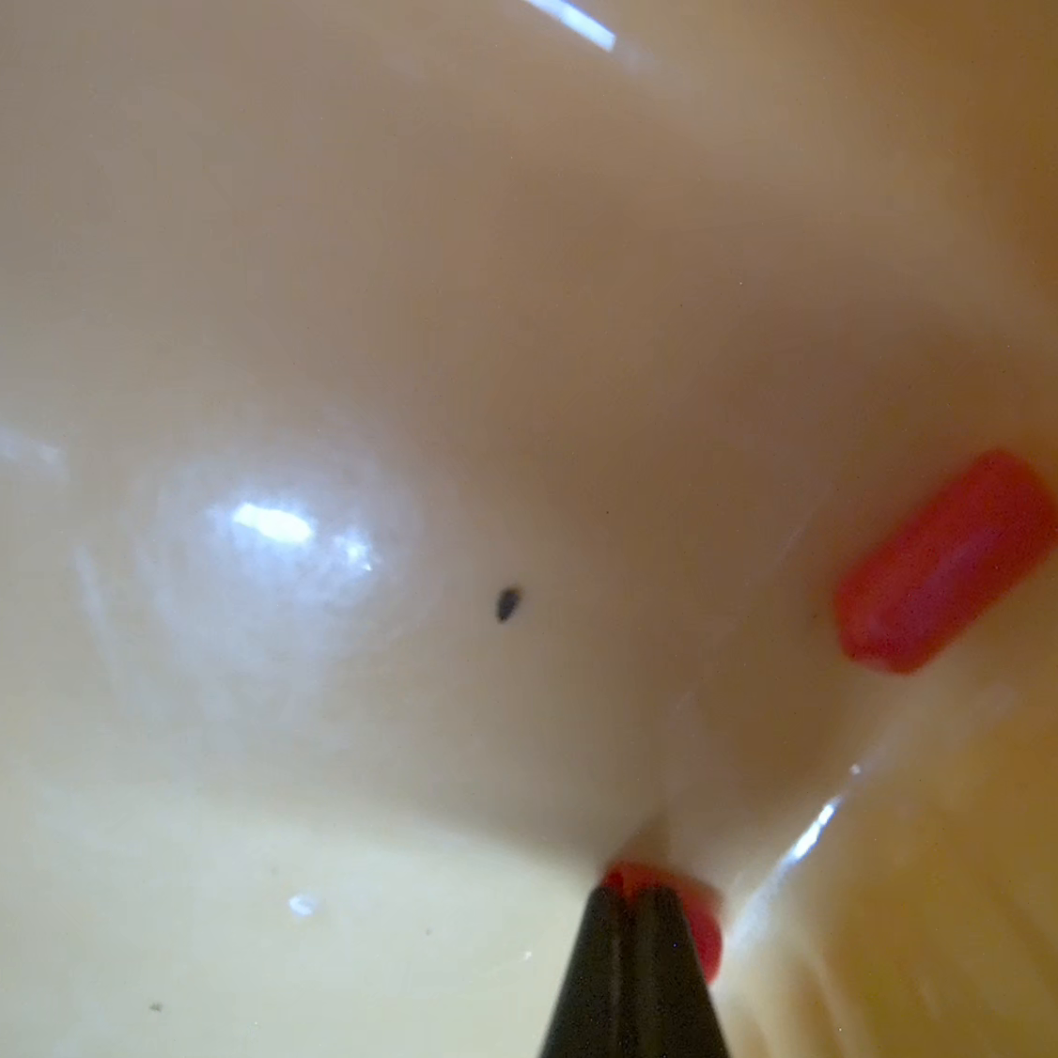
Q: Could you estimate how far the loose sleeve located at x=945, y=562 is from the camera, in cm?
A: The loose sleeve located at x=945, y=562 sits about 7.7 cm away.
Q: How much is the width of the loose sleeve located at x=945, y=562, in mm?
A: Close to 15 mm.
